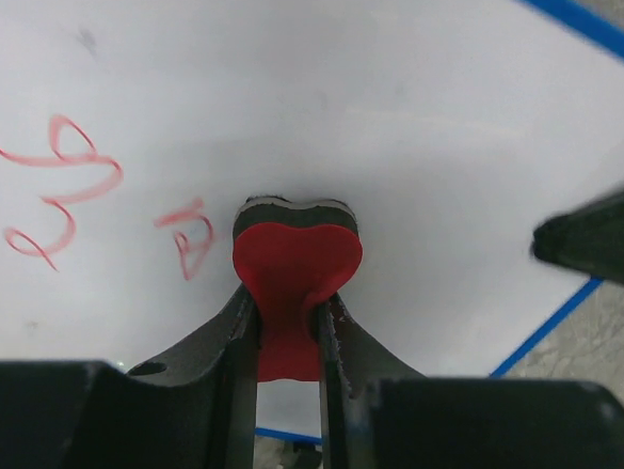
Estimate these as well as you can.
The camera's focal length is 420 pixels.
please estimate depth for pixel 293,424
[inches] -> It's roughly 8.3 in from the lens.
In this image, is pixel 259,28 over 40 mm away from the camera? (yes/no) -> yes
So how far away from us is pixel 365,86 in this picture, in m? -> Somewhere near 0.113 m.
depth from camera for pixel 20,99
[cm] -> Around 10.7 cm.
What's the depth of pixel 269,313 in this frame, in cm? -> About 12.8 cm from the camera.
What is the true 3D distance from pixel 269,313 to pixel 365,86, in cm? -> Approximately 7.1 cm.
